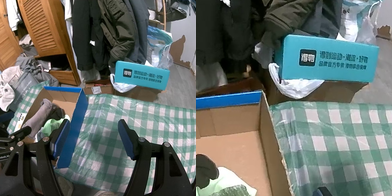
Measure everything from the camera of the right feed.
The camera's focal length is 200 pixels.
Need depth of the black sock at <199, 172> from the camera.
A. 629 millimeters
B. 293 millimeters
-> B
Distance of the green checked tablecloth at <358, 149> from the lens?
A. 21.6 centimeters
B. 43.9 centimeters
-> B
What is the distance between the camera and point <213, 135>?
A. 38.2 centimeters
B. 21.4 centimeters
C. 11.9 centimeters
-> A
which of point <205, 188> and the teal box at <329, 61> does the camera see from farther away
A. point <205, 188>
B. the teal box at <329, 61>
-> B
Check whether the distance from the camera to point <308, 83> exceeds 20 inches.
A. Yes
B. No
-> A
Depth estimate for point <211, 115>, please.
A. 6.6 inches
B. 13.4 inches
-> B
